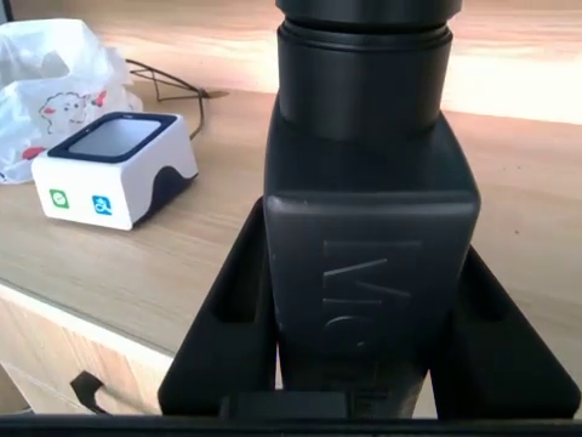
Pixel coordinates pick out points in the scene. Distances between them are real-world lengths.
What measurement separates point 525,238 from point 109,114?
0.391 metres

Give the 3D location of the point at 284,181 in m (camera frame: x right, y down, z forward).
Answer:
(-0.001, -0.006, 0.066)

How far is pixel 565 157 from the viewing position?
0.422 m

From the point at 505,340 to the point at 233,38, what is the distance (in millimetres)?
715

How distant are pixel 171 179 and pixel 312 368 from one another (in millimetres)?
312

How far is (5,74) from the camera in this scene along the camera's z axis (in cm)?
59.7

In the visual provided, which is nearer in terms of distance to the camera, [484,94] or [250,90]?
[484,94]

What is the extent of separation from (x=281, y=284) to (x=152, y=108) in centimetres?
64.9

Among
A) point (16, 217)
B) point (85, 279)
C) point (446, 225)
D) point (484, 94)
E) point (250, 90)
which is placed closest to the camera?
point (446, 225)

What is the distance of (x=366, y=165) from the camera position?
6.8cm

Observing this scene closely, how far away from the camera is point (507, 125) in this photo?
1.634 ft

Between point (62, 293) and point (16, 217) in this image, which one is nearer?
point (62, 293)

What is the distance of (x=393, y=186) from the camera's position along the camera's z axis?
6.4cm

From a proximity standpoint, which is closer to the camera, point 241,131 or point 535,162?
point 535,162

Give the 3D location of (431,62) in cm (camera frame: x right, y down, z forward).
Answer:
(2.3, -2.6, 6.5)

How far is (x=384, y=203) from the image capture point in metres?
0.063

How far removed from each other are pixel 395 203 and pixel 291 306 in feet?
0.096

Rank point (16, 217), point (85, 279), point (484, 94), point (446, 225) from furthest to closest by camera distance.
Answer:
1. point (484, 94)
2. point (16, 217)
3. point (85, 279)
4. point (446, 225)

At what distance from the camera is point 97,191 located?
32.2 cm

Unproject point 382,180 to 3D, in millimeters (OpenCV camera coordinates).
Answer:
(15, -6, 65)

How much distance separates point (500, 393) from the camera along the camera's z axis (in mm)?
63

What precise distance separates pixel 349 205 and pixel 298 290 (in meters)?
0.020

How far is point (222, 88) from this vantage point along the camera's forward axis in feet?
2.447
